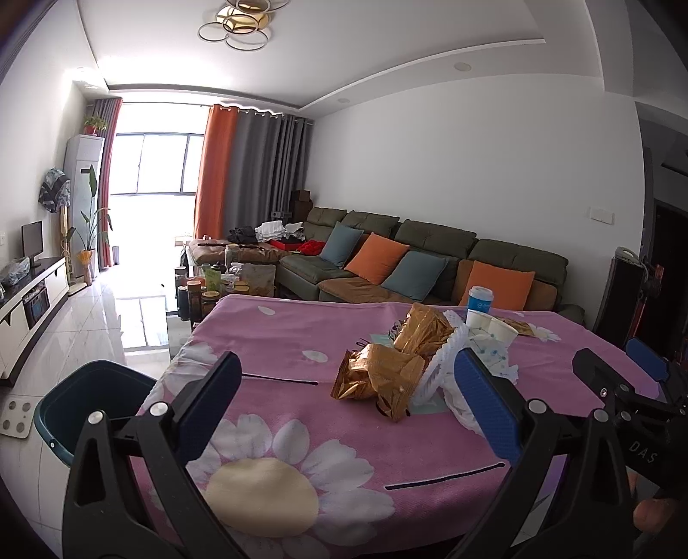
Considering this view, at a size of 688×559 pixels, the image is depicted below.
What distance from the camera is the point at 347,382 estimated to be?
0.885 feet

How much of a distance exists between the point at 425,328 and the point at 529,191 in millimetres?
1800

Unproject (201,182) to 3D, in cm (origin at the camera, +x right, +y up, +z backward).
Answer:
(-199.2, 129.4, -305.9)

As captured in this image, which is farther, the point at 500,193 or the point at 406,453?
the point at 500,193

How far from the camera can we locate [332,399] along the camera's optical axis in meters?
0.259

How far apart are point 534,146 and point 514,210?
535mm

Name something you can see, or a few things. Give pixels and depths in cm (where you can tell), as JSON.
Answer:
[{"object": "pink flowered tablecloth", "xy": [275, 344], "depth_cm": 35.2}, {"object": "white scale", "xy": [17, 417]}, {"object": "dark teal bin", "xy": [86, 409]}, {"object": "TV cabinet", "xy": [30, 297]}, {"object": "cluttered coffee table", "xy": [224, 280], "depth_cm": 119.4}]

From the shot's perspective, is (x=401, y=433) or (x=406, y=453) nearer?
(x=406, y=453)

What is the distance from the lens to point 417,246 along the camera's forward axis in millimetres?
2035

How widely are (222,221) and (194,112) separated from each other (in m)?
1.810

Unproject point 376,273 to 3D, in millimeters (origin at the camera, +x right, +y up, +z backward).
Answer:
(229, 33, -2040)

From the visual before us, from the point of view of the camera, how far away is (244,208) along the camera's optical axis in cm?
355.2

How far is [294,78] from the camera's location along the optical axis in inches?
94.53

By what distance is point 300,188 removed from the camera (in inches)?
156.14

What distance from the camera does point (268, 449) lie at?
178mm

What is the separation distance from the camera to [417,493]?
5.82 inches

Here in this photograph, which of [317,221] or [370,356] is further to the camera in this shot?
[317,221]

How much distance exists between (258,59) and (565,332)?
308.5cm
